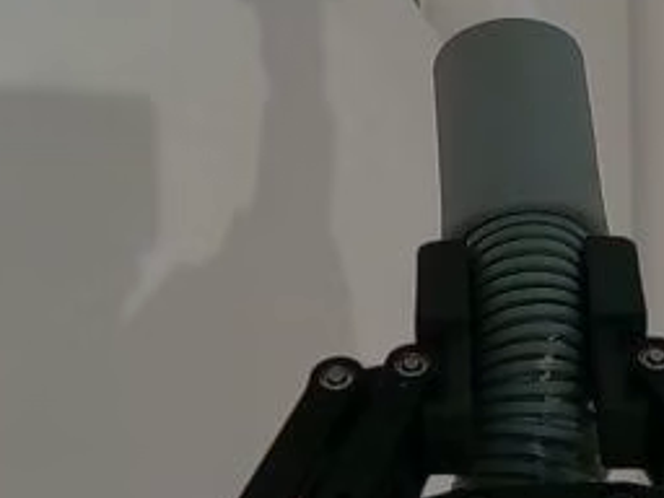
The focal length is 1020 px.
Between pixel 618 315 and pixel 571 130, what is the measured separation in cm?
3.5

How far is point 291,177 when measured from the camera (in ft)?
1.13

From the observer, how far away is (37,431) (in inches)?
11.36

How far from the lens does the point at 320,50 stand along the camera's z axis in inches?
14.20

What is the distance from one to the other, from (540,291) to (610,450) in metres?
0.03

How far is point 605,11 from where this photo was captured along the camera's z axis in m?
0.48

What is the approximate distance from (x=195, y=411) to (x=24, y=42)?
117 mm

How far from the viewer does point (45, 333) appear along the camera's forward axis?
0.29 m

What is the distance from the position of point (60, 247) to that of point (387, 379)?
166mm

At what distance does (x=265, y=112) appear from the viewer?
13.52 inches

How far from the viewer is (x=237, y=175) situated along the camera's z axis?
333 mm

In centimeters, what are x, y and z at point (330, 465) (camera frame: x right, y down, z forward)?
(0.0, 3.0, 14.7)

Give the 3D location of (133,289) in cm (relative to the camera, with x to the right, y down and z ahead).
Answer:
(-5.6, 1.1, 30.8)

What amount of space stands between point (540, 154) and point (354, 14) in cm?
21.4

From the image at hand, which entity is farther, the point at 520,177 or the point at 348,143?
the point at 348,143

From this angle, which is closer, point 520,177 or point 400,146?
point 520,177

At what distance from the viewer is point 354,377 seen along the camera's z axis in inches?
6.16

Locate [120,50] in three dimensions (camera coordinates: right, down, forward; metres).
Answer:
(-0.063, -0.061, 0.318)

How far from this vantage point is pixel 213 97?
1.095 feet

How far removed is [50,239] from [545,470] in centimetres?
18.5
